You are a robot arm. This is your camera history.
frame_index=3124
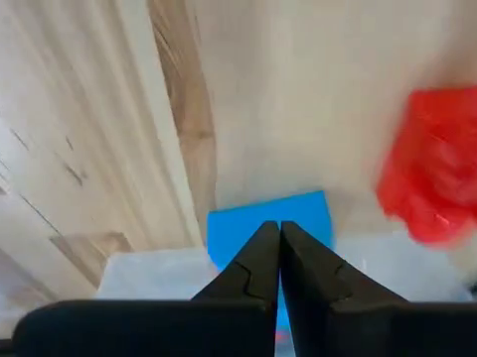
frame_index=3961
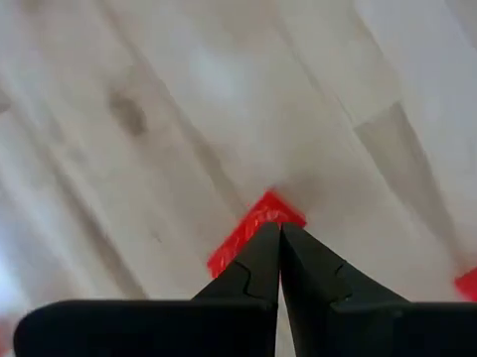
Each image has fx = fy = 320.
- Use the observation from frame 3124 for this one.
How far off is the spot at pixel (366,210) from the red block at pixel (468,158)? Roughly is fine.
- Around 8 cm
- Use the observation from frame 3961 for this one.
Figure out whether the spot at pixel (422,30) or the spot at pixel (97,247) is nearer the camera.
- The spot at pixel (422,30)
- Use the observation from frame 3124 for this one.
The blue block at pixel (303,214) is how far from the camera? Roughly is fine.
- Around 16 cm
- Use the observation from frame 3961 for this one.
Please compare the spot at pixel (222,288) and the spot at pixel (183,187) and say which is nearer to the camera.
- The spot at pixel (222,288)
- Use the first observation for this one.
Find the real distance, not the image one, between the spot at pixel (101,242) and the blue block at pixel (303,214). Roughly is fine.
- Around 12 cm
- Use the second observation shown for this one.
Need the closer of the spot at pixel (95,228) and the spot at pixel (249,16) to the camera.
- The spot at pixel (249,16)
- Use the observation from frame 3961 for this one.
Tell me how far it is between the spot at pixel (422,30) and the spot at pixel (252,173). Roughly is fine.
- Around 13 cm
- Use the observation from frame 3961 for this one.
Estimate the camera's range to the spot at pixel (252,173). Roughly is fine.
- Around 21 cm
